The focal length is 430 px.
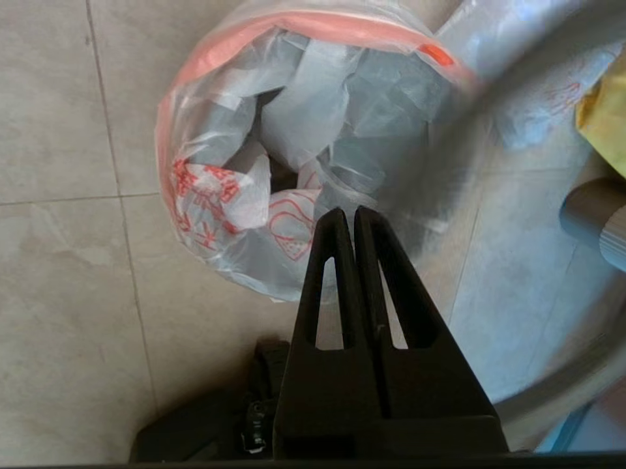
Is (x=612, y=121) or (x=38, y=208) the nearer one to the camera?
(x=38, y=208)

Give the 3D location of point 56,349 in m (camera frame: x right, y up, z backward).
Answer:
(-0.397, -0.178, -0.645)

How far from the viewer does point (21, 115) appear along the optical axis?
50.1cm

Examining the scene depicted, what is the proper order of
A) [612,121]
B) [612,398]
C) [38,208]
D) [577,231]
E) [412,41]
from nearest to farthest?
1. [412,41]
2. [38,208]
3. [612,121]
4. [577,231]
5. [612,398]

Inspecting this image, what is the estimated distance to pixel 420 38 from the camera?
28.4 cm

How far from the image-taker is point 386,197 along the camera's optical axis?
0.440 meters

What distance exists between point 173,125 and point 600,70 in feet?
1.986

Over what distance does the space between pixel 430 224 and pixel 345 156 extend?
0.373 ft

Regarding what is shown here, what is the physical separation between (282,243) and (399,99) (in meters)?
0.155

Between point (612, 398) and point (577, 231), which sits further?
point (612, 398)

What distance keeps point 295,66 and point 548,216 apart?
0.701 m

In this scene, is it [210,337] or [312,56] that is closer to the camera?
[312,56]

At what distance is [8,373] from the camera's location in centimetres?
64.0

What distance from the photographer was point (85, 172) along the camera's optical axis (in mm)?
546

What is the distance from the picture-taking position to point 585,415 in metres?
1.247

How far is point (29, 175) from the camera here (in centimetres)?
53.0

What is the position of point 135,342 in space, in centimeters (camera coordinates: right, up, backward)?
(-29.0, -17.5, -68.0)

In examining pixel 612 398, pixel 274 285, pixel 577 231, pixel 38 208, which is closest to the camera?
pixel 274 285

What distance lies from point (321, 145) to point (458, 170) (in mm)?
125

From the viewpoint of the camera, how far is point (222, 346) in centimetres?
73.5

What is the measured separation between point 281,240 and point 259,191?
1.91 inches

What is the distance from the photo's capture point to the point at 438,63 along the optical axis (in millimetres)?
302

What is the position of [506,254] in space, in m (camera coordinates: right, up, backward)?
(0.386, -0.040, -0.841)
